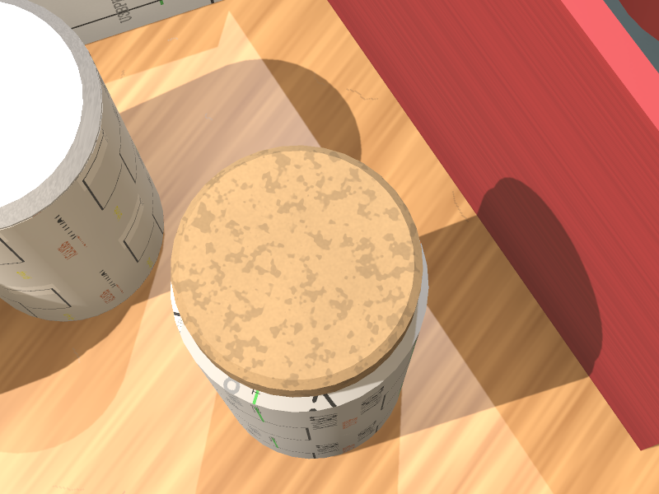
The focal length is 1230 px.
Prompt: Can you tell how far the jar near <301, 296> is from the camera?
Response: About 27.0 cm from the camera.

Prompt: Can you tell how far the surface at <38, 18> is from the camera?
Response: About 31.9 cm from the camera.

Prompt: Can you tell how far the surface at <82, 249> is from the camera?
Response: About 35.2 cm from the camera.

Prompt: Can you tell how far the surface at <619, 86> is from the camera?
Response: About 26.4 cm from the camera.

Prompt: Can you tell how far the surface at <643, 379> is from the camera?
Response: About 36.4 cm from the camera.

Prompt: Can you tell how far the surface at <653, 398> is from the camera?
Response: About 36.5 cm from the camera.

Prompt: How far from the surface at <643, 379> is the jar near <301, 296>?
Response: Best guess: 14.0 cm.

